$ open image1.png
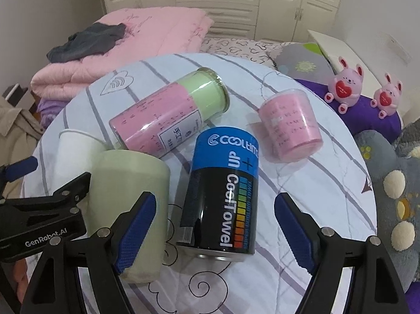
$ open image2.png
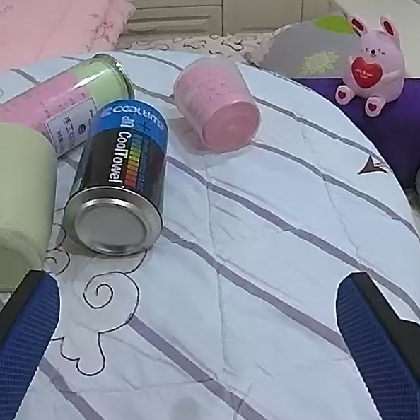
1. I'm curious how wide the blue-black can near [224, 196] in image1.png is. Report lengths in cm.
Something like 5.8 centimeters.
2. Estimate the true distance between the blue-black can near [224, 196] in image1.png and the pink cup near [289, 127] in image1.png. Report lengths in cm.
Close to 10.7 centimeters.
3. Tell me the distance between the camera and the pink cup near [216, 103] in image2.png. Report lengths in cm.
It's roughly 35.6 centimeters from the lens.
